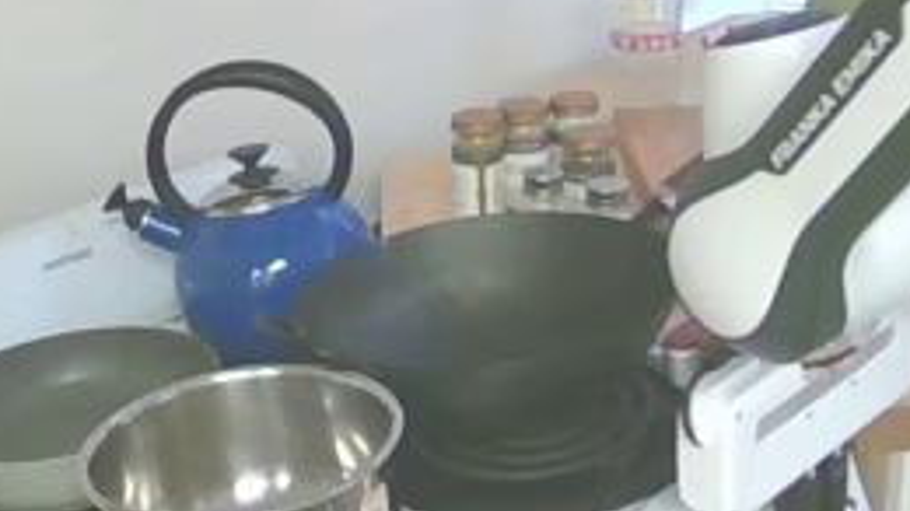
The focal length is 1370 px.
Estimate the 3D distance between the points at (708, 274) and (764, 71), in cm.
13.3
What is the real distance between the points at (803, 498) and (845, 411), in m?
0.056
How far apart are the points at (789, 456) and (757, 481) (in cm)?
2.9
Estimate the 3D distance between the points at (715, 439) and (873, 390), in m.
0.142
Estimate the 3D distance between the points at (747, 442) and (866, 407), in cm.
11.3
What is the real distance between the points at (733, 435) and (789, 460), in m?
0.058
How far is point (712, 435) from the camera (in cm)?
72.6
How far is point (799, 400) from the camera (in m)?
0.766
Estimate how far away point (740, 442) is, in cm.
73.2
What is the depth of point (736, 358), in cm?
74.3
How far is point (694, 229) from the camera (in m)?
0.623
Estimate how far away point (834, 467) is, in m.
0.808
